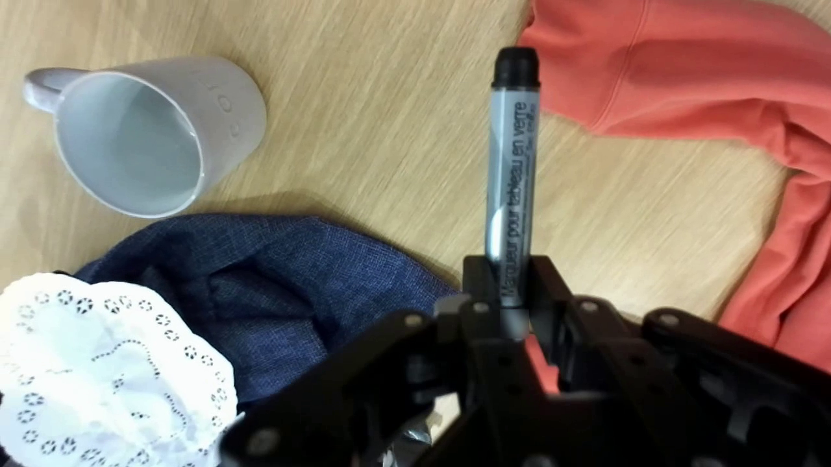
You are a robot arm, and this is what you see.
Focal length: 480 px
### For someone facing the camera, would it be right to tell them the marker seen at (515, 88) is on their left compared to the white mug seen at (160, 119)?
yes

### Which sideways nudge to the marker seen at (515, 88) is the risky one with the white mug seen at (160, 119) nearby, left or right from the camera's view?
left

